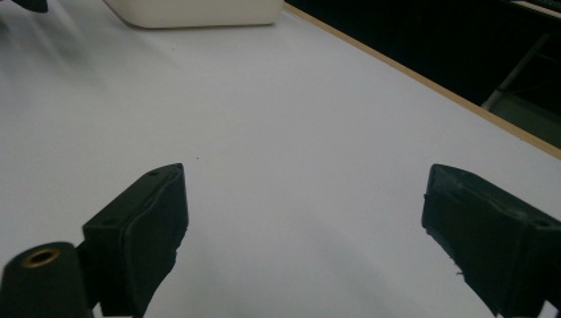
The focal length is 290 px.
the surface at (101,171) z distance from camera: 0.182 m.
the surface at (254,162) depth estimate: 0.220 m.
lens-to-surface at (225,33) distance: 0.395 m.
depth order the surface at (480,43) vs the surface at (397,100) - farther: The surface at (480,43).
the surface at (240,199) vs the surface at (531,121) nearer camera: The surface at (240,199).
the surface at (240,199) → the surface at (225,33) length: 0.290 m.
